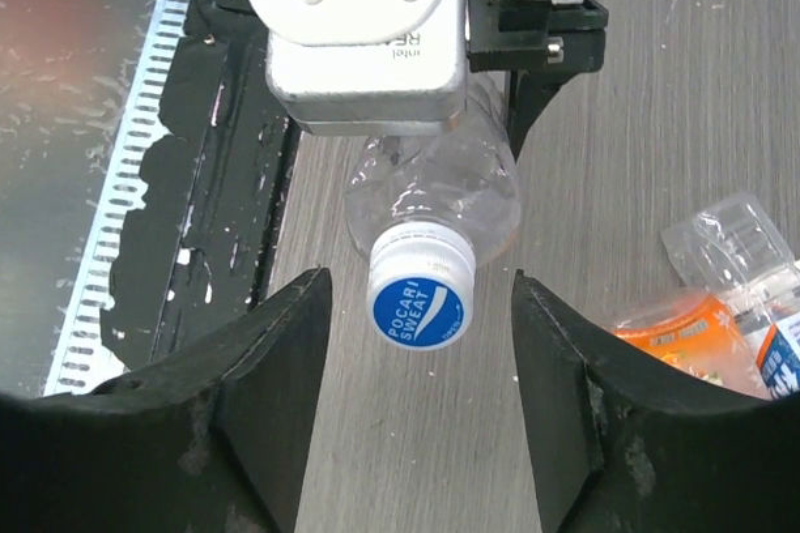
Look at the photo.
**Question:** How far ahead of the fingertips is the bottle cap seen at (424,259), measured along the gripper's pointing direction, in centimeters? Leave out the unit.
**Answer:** 0.7

